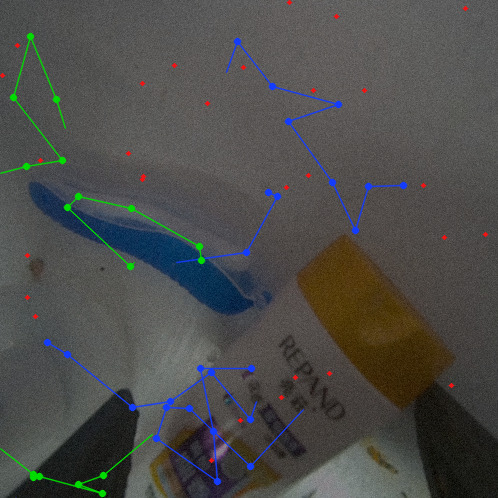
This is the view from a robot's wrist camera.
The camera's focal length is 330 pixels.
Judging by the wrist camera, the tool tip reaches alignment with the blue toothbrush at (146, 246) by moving up.
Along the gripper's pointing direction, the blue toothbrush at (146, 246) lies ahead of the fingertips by 3.4cm.
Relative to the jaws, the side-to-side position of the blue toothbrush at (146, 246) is 3.9cm left.
